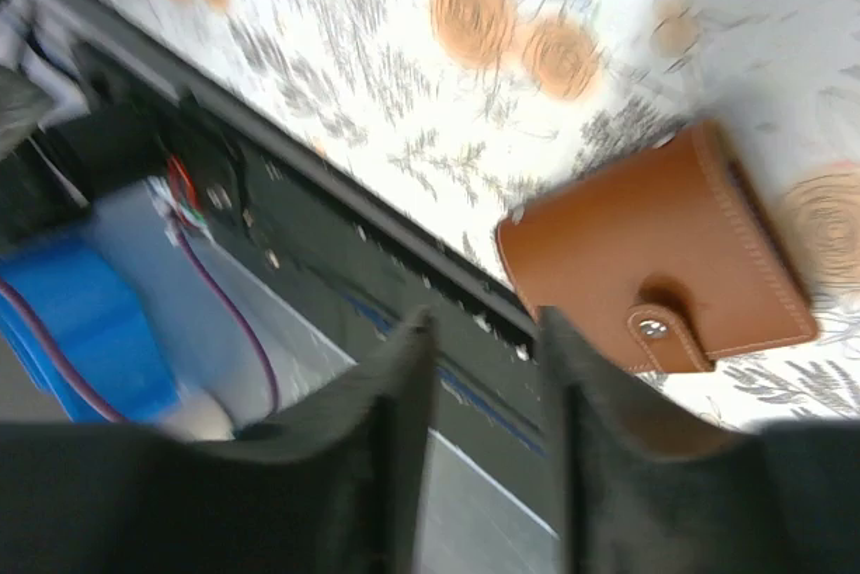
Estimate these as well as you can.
Prompt: Approach-axis distance from fingertips to the black base rail located at [310, 223], please.
Response: 0.166 m.

Prompt: need to line the fingers up with the black base rail located at [310, 223], which way, left or right?
Response: Left.

